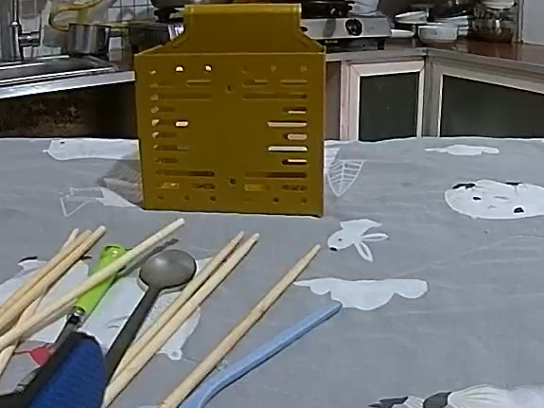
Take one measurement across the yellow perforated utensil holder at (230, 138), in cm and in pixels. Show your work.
Real size ≈ 15.0 cm
Edge pixels: (136, 107), (324, 110)
Apparent size = sqrt((324 - 136)^2 + (110 - 107)^2) = 188 px
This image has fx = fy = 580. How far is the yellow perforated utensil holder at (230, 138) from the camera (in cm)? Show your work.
Distance = focal length * real size / apparent size = 580 * 15.0 / 188 = 46.3 cm
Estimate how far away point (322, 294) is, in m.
0.344
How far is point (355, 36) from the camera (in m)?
1.685
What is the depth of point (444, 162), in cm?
58.9
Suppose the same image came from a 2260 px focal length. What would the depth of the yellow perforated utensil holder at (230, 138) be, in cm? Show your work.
Distance = focal length * real size / apparent size = 2260 * 15.0 / 188 = 180.3 cm
